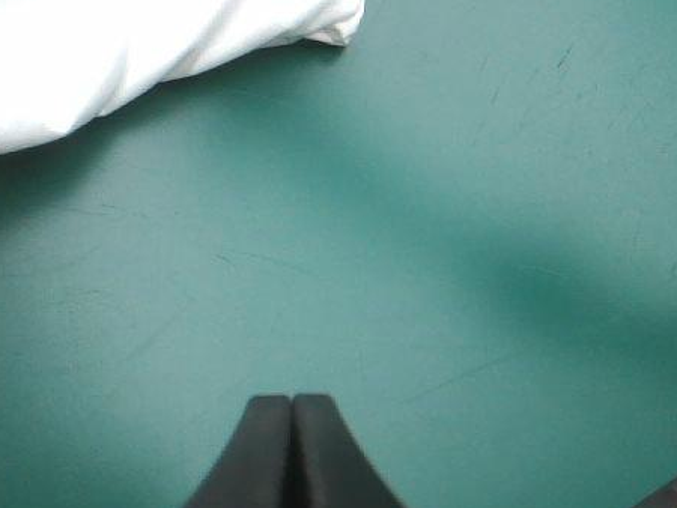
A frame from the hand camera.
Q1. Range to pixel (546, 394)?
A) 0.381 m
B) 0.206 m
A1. A)

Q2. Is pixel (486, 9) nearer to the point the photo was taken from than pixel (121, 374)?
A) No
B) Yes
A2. A)

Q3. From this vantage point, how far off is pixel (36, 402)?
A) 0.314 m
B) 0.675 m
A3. A)

